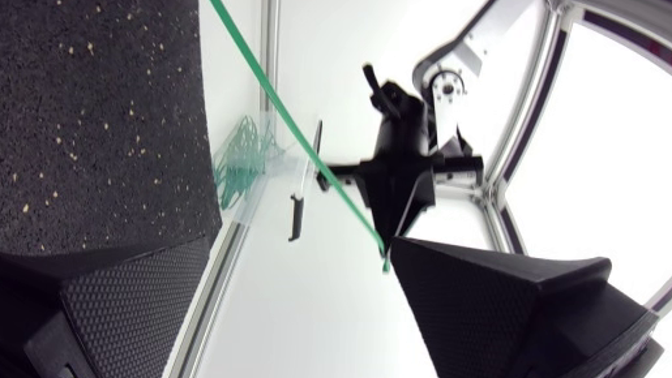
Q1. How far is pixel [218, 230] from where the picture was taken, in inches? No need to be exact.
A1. 22 inches.

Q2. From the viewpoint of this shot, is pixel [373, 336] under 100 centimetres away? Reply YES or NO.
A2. YES.

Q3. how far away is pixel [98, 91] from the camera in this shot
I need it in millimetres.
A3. 181 millimetres.

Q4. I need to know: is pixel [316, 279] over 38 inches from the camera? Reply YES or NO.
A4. NO.

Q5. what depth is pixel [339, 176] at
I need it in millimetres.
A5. 301 millimetres.

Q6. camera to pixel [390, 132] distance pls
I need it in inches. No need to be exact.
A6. 11 inches.

